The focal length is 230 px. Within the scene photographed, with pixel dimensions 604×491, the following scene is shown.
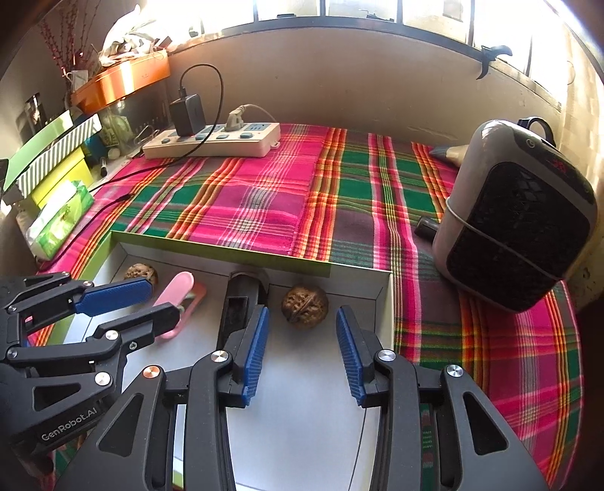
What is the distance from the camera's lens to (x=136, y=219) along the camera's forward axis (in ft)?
0.75

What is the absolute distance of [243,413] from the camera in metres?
0.11

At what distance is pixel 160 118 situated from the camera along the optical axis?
429 mm

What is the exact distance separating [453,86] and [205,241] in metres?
0.47

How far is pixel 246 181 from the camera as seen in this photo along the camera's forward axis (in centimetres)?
25.8

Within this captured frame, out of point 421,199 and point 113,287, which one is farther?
point 421,199

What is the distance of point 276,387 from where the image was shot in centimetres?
12.3

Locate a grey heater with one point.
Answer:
(518,219)

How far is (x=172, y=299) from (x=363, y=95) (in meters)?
0.44

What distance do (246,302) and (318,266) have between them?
48mm

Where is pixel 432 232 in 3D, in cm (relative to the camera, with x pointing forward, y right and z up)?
(19.1, 12.2, 1.9)

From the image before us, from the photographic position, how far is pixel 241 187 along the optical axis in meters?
0.24

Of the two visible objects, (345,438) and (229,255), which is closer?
(345,438)

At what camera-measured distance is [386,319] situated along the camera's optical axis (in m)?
0.12

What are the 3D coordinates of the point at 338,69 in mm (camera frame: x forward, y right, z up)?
(327, 71, 340)

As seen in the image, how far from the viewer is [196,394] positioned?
57 millimetres

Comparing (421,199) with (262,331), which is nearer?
(262,331)

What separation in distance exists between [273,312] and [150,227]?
17.4 cm
